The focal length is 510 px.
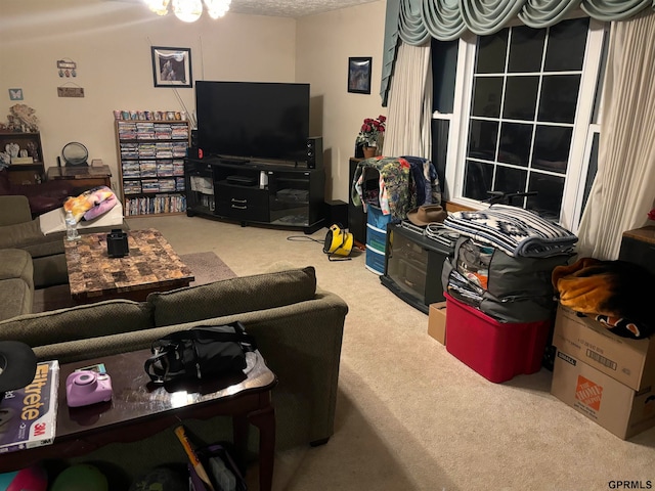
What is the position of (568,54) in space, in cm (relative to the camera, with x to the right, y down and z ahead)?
(152, -120, 320)

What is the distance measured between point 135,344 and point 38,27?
507 cm

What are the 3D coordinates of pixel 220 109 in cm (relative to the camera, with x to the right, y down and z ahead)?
(-123, -156, 586)

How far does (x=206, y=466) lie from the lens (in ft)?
5.53

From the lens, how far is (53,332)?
5.50 ft

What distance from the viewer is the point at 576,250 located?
3021 millimetres

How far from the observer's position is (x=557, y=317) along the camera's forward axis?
2.59 m

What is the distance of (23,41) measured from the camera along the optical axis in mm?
5297

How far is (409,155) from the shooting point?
4.34m

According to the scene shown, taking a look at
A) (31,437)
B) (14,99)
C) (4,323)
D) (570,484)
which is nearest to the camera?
(31,437)

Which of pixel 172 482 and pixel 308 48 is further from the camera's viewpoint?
pixel 308 48

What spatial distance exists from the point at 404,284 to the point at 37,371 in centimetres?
280

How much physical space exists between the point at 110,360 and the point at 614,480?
201cm

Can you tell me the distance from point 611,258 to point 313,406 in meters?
1.88

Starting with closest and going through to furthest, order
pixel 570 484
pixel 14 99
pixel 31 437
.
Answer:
pixel 31 437 < pixel 570 484 < pixel 14 99

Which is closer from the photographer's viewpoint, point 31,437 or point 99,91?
point 31,437

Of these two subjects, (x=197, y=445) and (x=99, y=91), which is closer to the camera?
(x=197, y=445)

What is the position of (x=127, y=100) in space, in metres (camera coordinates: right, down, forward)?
(-2.32, -1.68, 5.88)

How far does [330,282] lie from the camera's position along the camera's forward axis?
415cm

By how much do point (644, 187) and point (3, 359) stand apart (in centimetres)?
286

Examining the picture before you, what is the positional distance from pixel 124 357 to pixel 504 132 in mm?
3150

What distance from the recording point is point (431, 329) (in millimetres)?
3260

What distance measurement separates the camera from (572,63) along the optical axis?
10.4ft
